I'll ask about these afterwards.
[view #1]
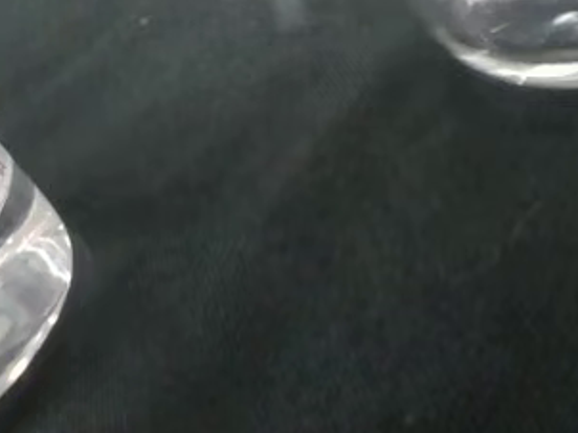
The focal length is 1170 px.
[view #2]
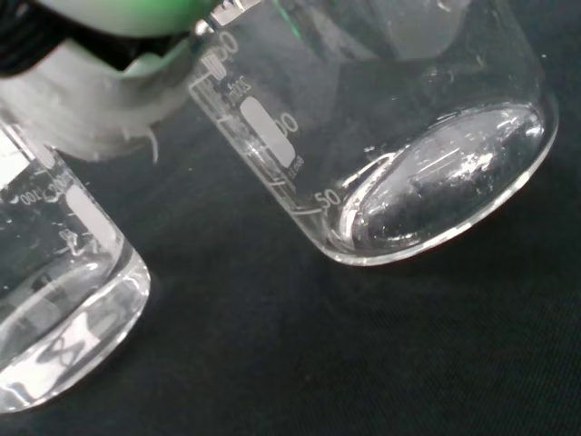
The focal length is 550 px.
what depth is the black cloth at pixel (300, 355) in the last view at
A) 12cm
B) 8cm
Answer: A
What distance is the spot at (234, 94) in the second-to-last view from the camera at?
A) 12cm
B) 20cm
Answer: B
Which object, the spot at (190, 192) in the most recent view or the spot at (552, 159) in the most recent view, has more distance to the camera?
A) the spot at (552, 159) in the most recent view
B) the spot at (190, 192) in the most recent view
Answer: B
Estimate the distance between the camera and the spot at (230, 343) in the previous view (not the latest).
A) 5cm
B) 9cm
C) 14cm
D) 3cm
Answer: C
